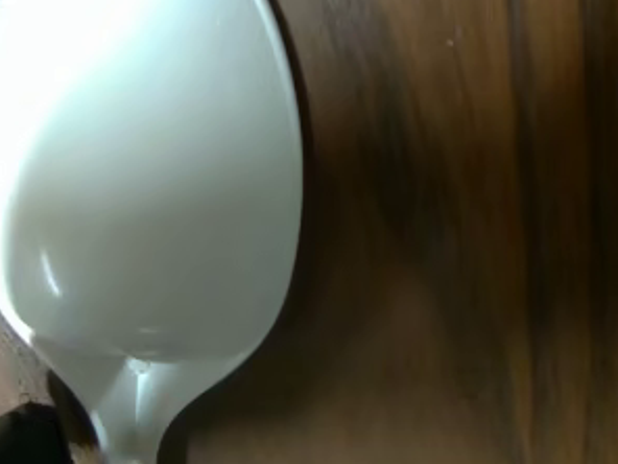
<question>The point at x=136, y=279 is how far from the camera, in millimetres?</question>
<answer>85 millimetres</answer>
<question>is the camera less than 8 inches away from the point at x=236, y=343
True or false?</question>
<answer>True</answer>
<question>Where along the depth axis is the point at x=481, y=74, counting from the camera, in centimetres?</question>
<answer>6.9 centimetres</answer>
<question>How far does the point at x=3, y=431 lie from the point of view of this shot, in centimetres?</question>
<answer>8.8 centimetres</answer>
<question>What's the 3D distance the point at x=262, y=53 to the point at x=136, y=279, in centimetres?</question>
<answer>3.3 centimetres</answer>
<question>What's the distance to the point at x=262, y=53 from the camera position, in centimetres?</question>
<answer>6.9 centimetres</answer>
